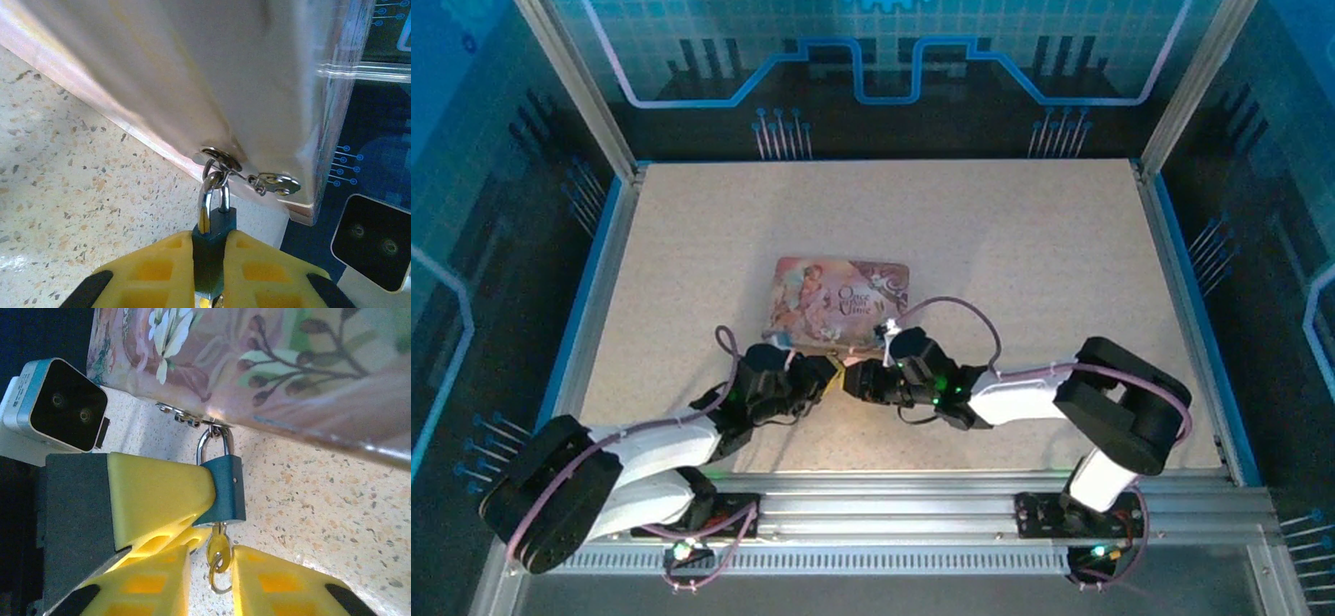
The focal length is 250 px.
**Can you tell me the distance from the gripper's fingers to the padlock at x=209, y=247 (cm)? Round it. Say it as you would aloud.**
One centimetre

